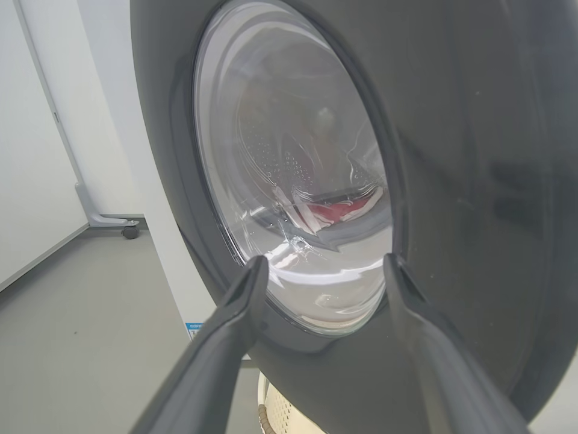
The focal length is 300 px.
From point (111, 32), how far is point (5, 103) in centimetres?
61.9

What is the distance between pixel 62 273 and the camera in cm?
82.7

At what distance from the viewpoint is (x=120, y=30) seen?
0.319m

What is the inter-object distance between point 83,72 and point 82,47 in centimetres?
5.9

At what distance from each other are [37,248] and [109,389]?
1.657ft

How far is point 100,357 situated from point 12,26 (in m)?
0.777

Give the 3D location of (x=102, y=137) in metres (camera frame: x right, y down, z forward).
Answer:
(-0.506, -0.219, 0.847)

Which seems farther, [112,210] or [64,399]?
[112,210]

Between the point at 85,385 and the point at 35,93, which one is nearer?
the point at 85,385

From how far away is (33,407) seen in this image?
51.7 centimetres

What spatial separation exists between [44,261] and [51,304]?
0.217 meters

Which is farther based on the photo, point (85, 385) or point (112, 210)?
point (112, 210)

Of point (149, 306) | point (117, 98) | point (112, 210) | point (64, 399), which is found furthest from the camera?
point (112, 210)

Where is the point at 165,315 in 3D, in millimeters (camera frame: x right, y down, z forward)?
(-267, 216, 682)

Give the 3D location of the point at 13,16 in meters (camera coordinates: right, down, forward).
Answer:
(-0.645, -0.469, 0.702)

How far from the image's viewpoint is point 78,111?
2.690 ft

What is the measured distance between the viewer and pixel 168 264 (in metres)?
0.475

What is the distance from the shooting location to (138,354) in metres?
0.597

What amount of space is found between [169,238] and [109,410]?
31.2 cm

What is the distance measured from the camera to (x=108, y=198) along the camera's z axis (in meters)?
0.944

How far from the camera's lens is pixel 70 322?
0.679 metres

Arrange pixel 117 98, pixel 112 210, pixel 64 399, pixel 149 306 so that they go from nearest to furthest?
1. pixel 117 98
2. pixel 64 399
3. pixel 149 306
4. pixel 112 210

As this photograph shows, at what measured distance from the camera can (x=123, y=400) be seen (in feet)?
1.703
